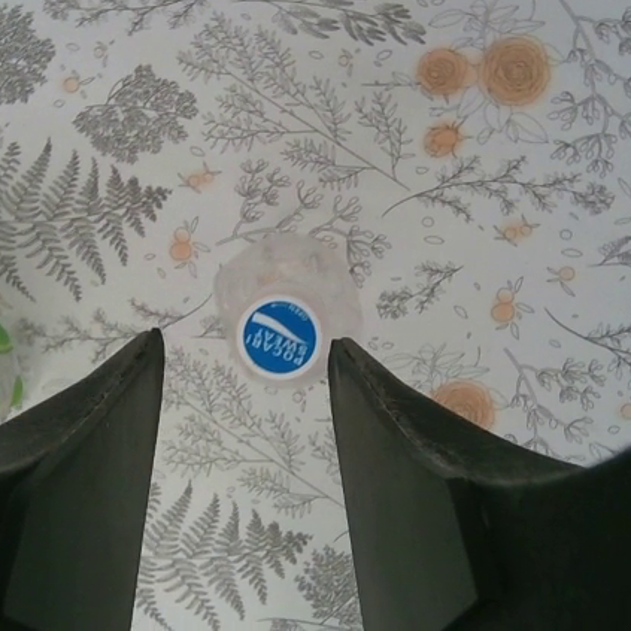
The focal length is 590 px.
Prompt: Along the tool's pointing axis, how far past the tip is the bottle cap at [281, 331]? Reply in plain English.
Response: The approach depth from the fingertips to the bottle cap at [281, 331] is about 3 centimeters.

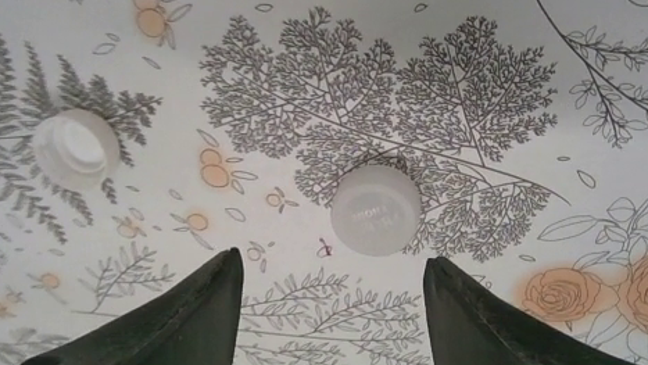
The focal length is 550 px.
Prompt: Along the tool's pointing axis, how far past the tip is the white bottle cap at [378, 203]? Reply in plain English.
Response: The approach depth from the fingertips to the white bottle cap at [378, 203] is about 4 centimeters.

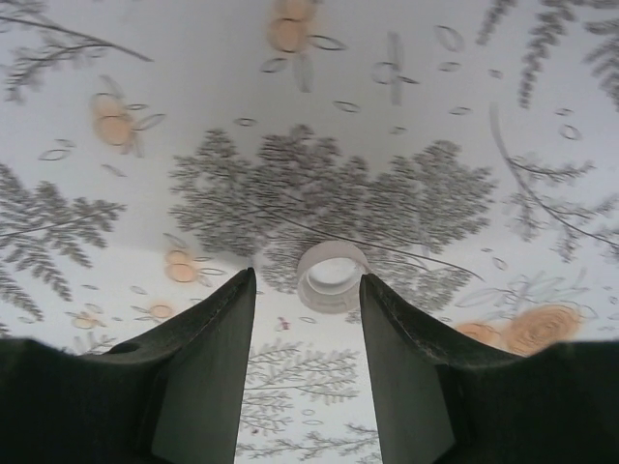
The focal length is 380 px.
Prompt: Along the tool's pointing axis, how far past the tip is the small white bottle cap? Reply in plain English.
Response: The approach depth from the fingertips to the small white bottle cap is about 1 centimeter.

